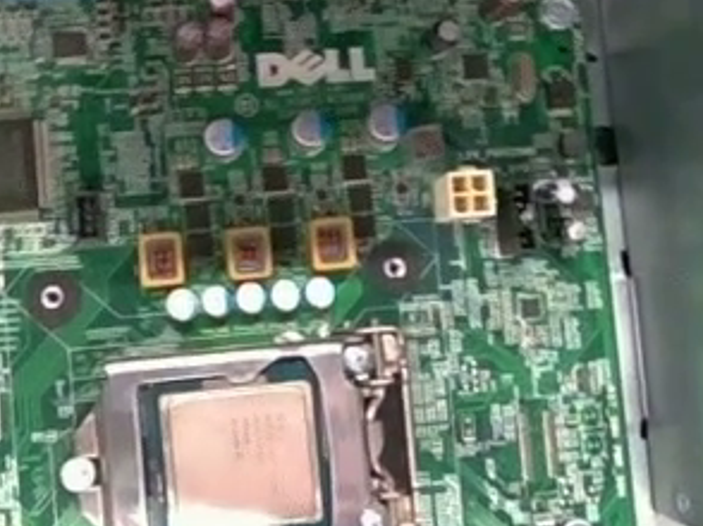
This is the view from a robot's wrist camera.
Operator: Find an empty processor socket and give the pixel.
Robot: No empty processor socket in view
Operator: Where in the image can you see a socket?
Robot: (x=249, y=465)
